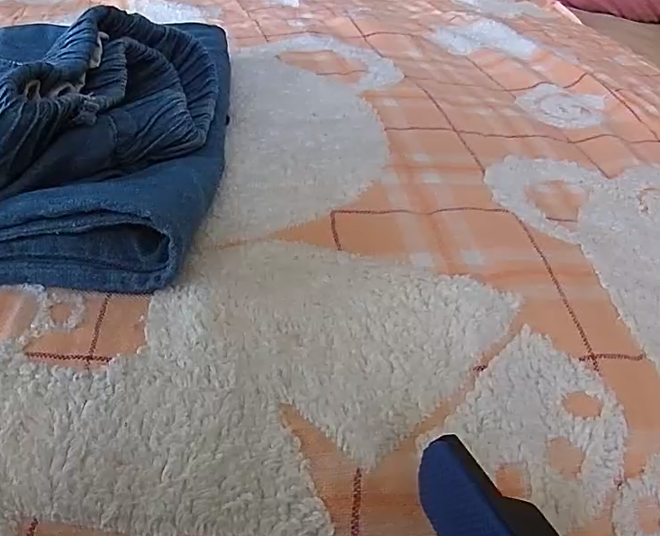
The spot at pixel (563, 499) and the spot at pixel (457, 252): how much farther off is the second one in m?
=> Depth difference is 0.071m.
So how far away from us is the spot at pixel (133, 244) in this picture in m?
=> The spot at pixel (133, 244) sits about 0.173m away.
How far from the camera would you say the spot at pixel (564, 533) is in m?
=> That's 0.122m.
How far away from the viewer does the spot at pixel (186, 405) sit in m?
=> It's about 0.139m away.
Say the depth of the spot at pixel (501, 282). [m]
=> It's about 0.187m away.
